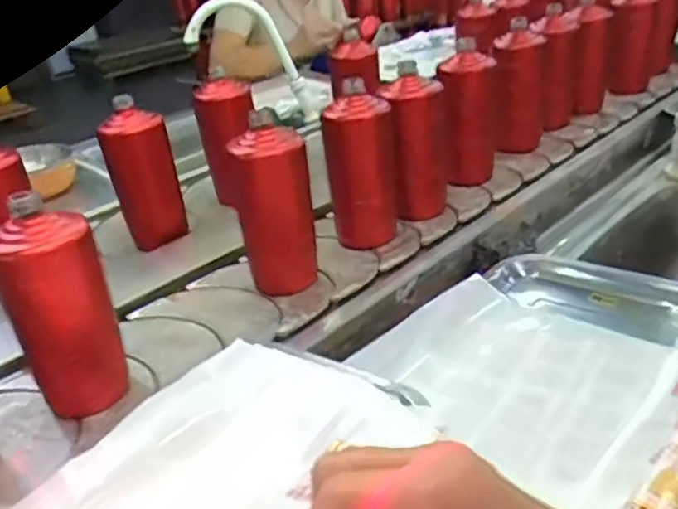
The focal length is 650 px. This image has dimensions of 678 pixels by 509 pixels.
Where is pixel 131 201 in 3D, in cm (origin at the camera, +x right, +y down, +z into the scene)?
(-26.1, -6.6, 81.6)

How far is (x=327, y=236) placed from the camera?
2.710ft

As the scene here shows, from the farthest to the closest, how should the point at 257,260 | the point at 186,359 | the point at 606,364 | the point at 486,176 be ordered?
the point at 486,176 > the point at 257,260 > the point at 186,359 > the point at 606,364

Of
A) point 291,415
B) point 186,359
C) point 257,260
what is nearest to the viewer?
point 291,415

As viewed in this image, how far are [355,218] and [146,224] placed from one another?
267 millimetres

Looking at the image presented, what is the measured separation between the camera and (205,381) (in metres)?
0.526

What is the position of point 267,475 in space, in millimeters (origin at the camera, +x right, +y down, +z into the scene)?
(-49, 151, 445)

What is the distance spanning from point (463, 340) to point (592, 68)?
661mm

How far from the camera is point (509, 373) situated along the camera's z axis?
0.575 meters

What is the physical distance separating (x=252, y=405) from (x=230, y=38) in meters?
1.290

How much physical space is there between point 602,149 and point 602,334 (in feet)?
1.429

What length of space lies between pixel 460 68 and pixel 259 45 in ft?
2.900

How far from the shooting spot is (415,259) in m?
0.738

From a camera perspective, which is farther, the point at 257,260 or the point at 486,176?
the point at 486,176

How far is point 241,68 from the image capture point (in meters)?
1.636

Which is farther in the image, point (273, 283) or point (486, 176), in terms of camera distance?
point (486, 176)

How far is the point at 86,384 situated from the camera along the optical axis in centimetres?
55.3

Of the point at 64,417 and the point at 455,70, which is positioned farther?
the point at 455,70

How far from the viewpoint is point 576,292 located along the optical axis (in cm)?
67.0

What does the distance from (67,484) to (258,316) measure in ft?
0.883

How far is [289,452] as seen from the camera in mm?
457

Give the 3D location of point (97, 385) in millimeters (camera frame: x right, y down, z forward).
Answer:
(-208, 112, 558)

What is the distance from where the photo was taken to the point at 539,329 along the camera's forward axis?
2.068 feet
